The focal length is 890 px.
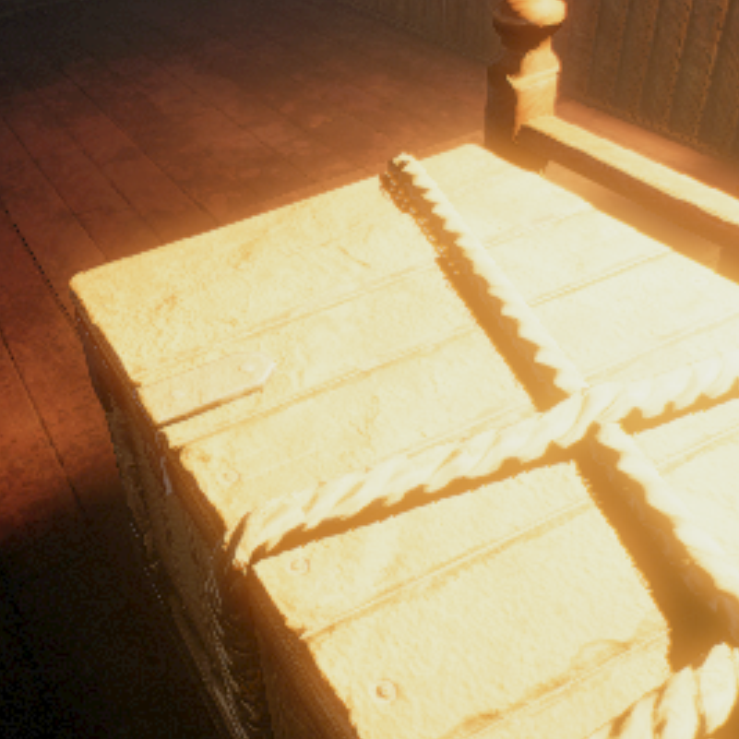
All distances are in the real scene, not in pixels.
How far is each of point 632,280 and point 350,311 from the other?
480mm

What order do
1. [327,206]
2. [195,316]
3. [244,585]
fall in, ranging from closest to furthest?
[244,585], [195,316], [327,206]

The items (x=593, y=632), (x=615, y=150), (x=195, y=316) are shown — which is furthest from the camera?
(x=615, y=150)

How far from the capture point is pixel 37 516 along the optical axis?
235 cm

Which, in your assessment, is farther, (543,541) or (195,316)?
(195,316)

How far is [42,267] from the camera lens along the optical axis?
330 centimetres

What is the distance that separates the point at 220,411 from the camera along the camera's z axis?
1356 millimetres

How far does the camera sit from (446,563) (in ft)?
3.76

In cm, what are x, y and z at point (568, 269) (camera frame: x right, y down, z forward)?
(33, -18, 165)

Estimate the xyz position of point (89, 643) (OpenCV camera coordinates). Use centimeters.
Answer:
(-67, 65, 205)

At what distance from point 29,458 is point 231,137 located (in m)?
2.22

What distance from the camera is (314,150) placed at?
4.06 metres

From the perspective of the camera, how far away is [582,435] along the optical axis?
1274 mm

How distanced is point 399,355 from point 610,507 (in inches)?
15.8

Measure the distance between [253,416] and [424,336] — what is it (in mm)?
331

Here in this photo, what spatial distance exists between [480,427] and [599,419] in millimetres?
160

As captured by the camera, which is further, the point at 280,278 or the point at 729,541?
the point at 280,278

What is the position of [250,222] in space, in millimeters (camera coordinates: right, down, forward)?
(-254, -304, 1800)

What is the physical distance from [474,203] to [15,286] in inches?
83.0

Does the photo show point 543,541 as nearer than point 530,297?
Yes

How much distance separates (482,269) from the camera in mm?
1576

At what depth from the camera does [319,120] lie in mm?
4324

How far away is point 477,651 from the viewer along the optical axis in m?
1.05
